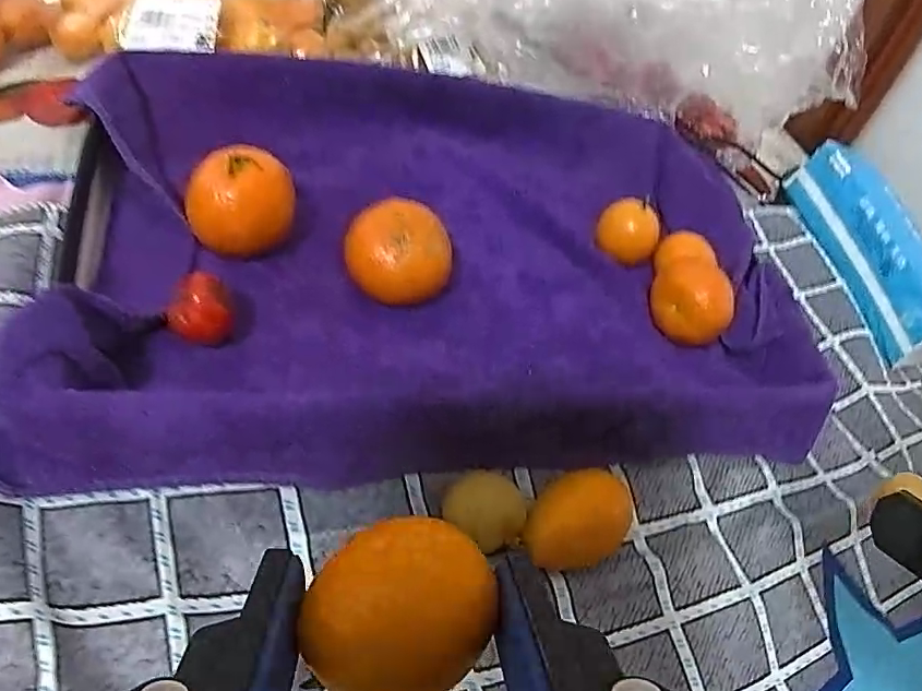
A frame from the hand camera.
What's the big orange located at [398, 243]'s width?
4.1 cm
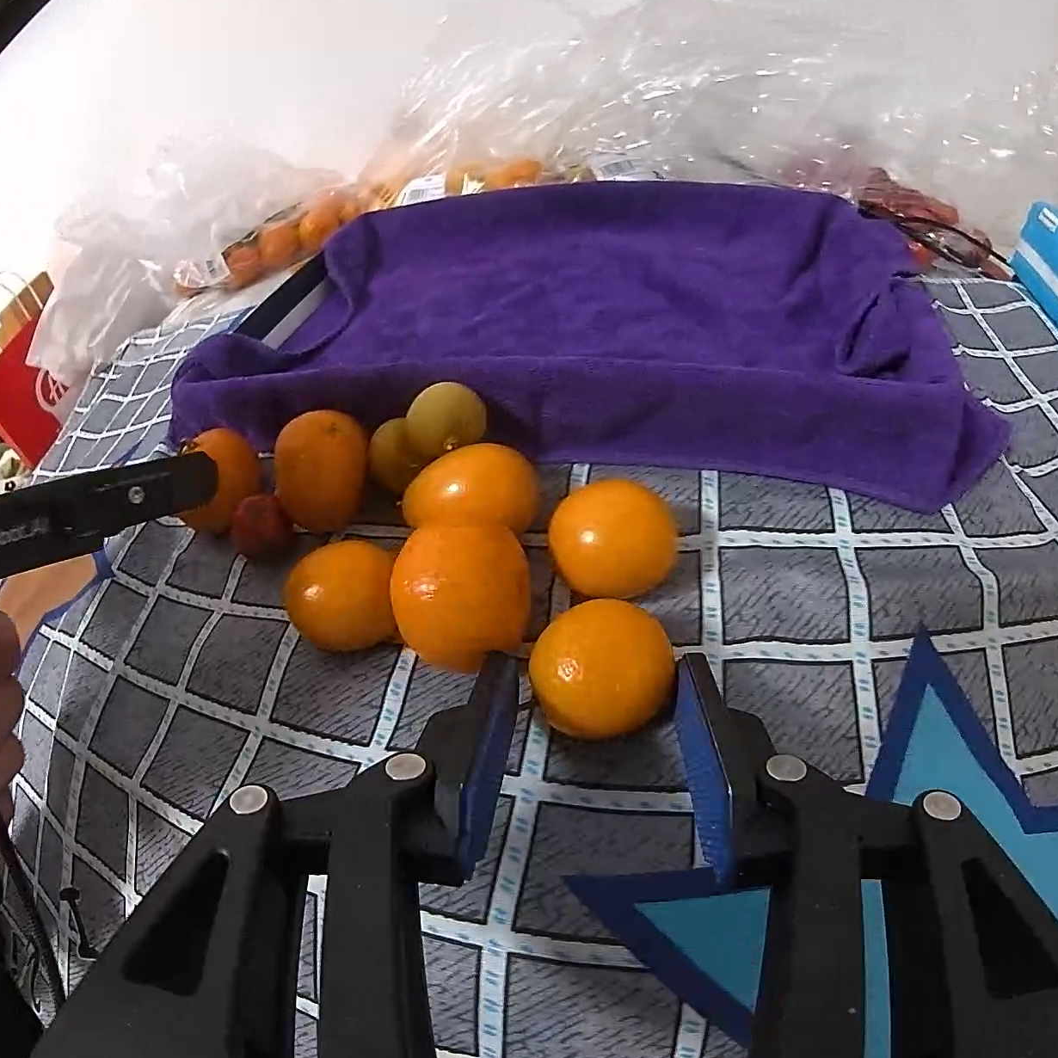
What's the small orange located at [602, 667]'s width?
3.0 cm
